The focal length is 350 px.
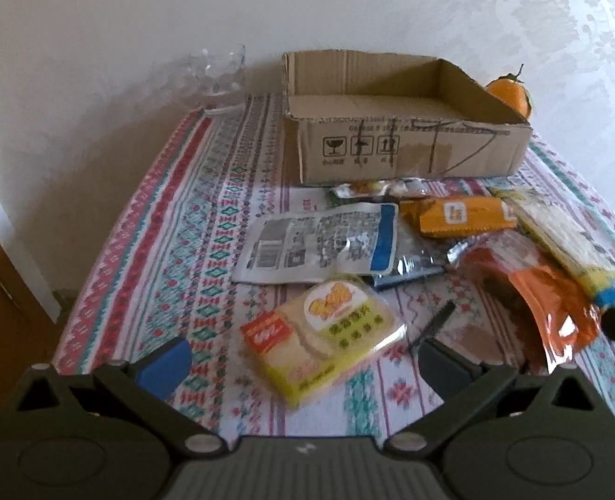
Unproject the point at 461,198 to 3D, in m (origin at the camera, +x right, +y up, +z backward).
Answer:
(0.107, 0.036, -0.222)

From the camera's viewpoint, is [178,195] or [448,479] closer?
[448,479]

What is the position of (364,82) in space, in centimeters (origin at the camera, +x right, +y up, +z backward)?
(8.6, 25.5, -48.2)

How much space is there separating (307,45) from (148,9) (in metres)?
0.26

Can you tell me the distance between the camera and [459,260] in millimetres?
232

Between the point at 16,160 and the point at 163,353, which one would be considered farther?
the point at 16,160

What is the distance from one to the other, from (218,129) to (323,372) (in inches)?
14.47

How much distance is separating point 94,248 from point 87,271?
0.10m

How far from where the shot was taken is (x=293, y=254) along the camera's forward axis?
0.815 feet

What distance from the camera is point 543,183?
0.34 m

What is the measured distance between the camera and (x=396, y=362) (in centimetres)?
19.3

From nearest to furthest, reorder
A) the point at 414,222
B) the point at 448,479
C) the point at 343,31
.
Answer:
the point at 448,479, the point at 414,222, the point at 343,31

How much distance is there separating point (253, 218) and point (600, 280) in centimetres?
28.3

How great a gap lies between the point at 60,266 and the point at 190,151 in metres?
0.65

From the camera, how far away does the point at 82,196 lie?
24.15 inches

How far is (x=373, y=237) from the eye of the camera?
238 millimetres

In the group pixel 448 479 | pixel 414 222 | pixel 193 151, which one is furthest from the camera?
pixel 193 151

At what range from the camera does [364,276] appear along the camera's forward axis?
0.750 ft

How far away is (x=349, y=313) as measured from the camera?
0.642ft

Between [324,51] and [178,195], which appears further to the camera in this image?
[324,51]

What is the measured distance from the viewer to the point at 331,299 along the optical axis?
203 mm

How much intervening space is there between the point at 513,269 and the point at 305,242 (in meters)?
0.15

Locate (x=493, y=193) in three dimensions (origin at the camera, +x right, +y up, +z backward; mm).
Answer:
(176, 55, -292)
